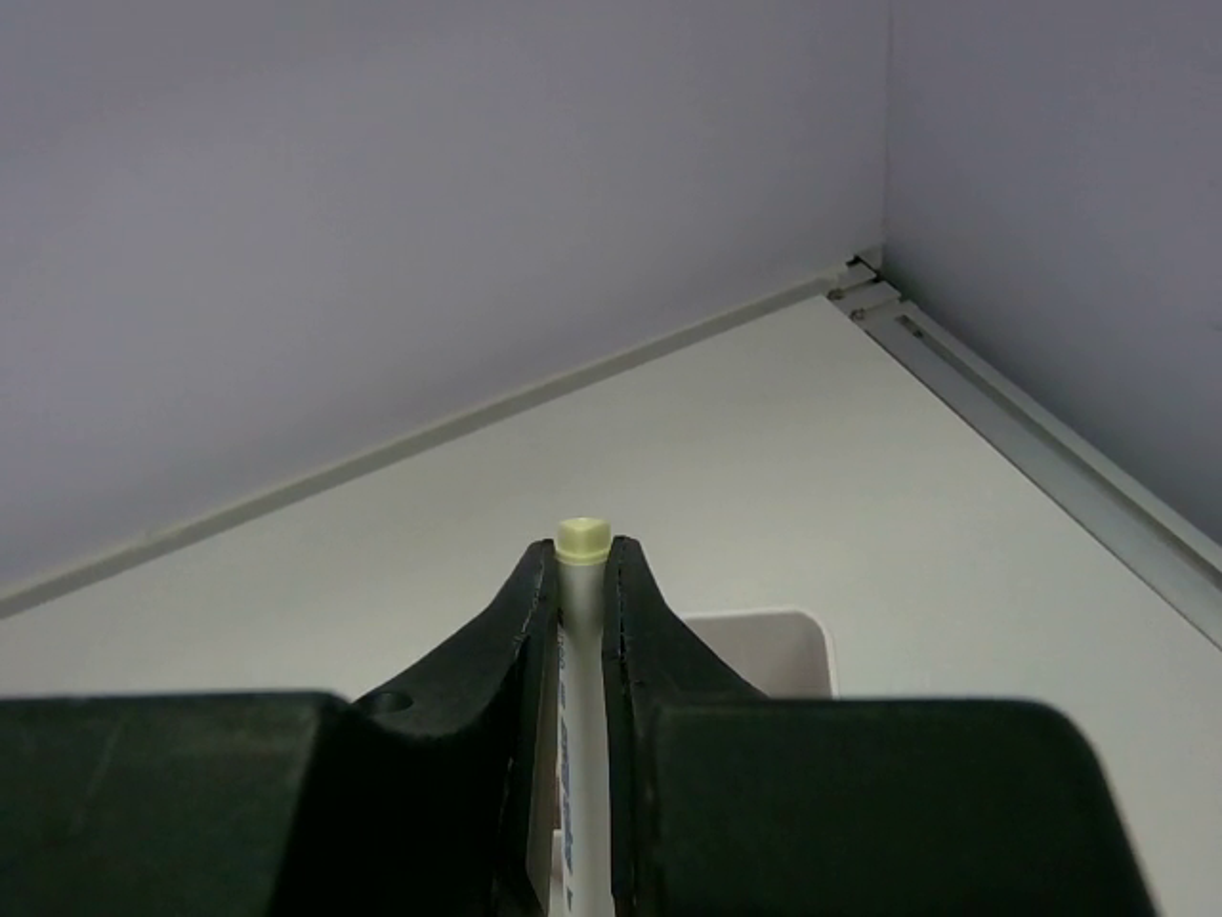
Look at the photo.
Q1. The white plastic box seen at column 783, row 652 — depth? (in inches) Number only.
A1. 7.9

